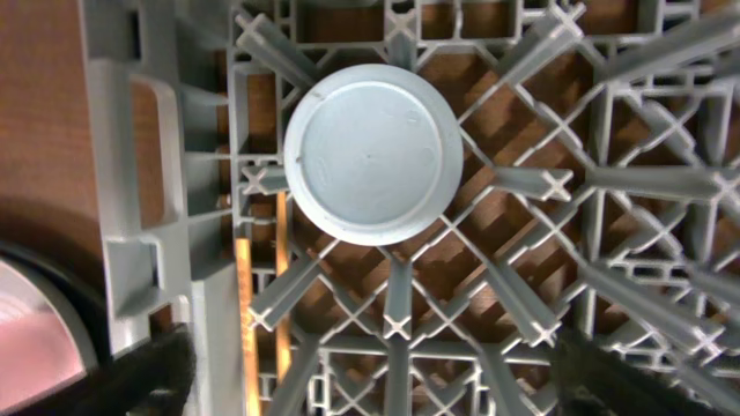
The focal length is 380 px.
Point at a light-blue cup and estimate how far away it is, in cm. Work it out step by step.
Location: (372, 153)
Edge pixels: (373, 64), (373, 246)
Span in pixels = 246 - 64 = 182 px
Real span: about 5.6 cm
Distance from the camera = focal length * real span / span in pixels = 380 * 5.6 / 182 = 11.7 cm
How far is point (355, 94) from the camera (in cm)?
11.3
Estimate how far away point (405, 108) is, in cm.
11.1
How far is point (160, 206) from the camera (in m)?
0.245
